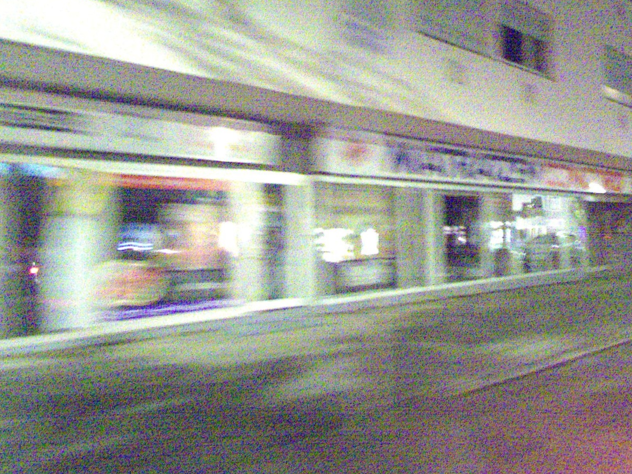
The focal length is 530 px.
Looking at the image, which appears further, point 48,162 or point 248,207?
point 248,207

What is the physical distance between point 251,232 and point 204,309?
2628 mm

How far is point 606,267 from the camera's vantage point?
56.6 ft

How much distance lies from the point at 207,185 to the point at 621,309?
24.0ft

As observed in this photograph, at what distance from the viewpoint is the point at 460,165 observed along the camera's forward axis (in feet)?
36.1

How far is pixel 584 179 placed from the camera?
563 inches

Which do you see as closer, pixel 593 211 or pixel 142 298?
pixel 142 298

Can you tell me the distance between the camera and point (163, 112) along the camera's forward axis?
7.29m

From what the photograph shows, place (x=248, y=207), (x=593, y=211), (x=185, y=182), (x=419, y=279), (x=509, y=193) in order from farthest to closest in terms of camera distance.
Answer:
1. (x=593, y=211)
2. (x=509, y=193)
3. (x=419, y=279)
4. (x=248, y=207)
5. (x=185, y=182)

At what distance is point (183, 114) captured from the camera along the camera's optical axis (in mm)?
7451

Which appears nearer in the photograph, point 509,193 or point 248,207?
point 248,207

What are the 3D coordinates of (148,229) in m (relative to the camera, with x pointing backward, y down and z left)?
(-10.10, -0.15, 3.07)

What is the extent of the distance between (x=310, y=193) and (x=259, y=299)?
222 cm

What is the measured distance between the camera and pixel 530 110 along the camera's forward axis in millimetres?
10325

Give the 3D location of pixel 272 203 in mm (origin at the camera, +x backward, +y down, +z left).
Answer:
(-8404, -511, 672)

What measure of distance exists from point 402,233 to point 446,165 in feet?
5.76

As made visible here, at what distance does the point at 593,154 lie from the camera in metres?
13.2

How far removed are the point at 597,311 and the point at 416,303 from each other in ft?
10.3

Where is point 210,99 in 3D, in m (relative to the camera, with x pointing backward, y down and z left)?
(-7.34, -1.81, 1.43)

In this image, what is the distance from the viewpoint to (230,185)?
798cm

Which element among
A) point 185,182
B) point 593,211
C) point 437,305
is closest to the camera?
point 185,182

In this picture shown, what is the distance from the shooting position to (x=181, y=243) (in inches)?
298

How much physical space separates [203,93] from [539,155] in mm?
9272
